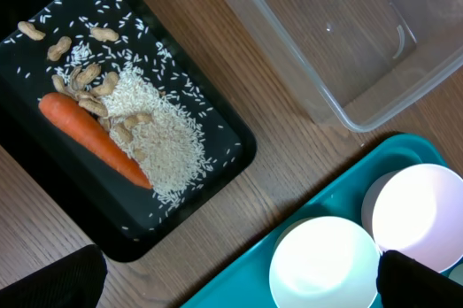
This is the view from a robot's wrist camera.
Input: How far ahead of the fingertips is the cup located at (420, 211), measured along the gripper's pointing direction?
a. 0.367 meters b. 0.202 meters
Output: b
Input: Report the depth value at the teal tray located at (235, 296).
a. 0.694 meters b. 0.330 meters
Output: b
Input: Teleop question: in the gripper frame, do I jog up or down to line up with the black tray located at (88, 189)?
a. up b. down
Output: b
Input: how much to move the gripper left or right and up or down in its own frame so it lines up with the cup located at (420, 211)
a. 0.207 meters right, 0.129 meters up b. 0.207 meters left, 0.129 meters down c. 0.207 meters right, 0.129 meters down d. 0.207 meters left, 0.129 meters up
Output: c
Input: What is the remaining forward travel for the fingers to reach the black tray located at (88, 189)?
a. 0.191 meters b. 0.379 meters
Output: a
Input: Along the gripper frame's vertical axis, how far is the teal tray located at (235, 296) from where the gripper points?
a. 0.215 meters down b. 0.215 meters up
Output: a
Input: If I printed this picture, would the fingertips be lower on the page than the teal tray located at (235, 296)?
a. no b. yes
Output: a
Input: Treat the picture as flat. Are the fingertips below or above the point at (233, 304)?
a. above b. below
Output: a
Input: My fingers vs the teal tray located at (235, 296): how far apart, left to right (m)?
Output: 0.009 meters left.
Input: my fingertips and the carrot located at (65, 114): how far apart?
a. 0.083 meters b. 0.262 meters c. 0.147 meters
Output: b
